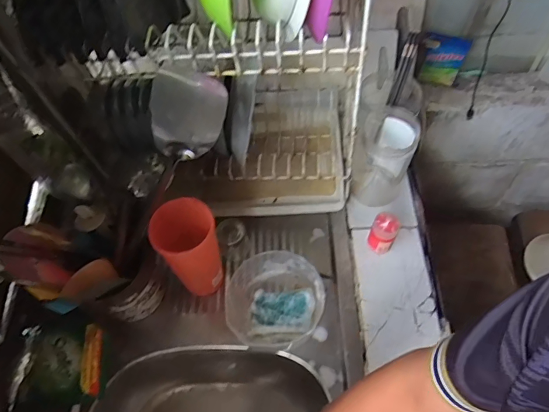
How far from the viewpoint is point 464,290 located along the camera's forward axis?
3.321 ft

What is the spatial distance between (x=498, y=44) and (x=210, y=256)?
772 millimetres

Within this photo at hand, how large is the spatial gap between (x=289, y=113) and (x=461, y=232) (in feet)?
1.857

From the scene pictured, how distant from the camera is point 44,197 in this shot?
2.521 feet

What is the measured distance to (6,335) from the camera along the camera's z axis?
65.7 cm

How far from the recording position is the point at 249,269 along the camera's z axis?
0.687m

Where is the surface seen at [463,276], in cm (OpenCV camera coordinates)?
(47.2, 17.7, 102.8)

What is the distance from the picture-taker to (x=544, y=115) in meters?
0.881

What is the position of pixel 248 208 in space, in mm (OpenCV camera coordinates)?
(-48, 4, 746)

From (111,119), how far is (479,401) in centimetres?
58.5

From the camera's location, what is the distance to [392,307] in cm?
65.3

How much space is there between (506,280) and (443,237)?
0.180 m

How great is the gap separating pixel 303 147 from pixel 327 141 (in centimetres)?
4.7

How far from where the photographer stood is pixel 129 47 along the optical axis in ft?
1.568

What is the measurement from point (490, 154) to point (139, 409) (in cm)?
97.6

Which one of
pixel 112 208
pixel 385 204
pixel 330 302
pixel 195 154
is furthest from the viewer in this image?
pixel 385 204

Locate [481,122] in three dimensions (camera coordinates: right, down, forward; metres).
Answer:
(0.472, -0.189, 0.937)

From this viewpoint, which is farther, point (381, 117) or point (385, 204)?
point (385, 204)

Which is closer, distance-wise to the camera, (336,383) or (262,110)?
(336,383)

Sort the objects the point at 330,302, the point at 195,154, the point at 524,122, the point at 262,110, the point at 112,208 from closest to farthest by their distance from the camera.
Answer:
1. the point at 195,154
2. the point at 112,208
3. the point at 330,302
4. the point at 262,110
5. the point at 524,122

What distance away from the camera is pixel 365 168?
29.91 inches

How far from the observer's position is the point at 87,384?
580 mm

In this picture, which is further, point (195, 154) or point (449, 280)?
point (449, 280)
